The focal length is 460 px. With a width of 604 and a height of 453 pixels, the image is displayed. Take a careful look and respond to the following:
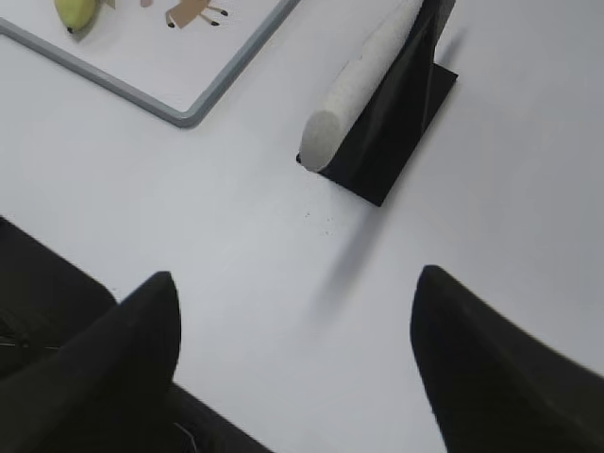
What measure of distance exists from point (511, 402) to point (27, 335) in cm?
31.1

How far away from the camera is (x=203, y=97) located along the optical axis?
38.0cm

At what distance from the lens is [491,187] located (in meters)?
0.38

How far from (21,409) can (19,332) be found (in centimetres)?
27.9

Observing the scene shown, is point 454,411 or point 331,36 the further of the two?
point 331,36

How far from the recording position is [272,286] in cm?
32.8

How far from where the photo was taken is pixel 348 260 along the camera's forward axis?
34.0cm

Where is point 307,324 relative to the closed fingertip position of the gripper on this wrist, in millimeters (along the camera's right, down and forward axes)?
(3, 54, 197)

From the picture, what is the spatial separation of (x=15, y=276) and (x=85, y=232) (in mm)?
51

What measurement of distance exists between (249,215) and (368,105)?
0.415ft

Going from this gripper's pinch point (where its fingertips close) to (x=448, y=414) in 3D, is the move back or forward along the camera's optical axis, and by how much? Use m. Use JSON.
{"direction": "back", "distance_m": 0.021}

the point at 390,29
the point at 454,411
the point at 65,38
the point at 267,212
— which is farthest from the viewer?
the point at 65,38

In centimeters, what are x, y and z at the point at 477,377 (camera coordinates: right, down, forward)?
(3.2, 3.1, 8.6)

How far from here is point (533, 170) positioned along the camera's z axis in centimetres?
38.5

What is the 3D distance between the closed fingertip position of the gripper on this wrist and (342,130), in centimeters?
11.9

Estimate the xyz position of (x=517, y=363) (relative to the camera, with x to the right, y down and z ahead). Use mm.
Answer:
(35, 25, 77)

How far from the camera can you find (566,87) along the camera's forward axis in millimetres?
427

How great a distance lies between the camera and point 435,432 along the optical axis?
296 millimetres

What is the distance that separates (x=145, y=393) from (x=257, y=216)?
25.4cm

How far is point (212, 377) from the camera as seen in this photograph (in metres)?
0.30

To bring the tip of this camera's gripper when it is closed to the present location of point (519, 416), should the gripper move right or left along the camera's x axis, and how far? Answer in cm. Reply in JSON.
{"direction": "right", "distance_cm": 3.4}

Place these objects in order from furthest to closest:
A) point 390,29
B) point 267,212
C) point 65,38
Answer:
point 65,38, point 267,212, point 390,29

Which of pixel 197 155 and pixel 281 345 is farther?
pixel 197 155

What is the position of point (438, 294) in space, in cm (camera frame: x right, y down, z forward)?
(3.0, 1.9, 10.4)

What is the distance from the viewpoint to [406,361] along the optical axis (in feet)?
1.03

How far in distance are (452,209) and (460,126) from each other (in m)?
0.08

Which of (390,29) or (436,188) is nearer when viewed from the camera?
(390,29)
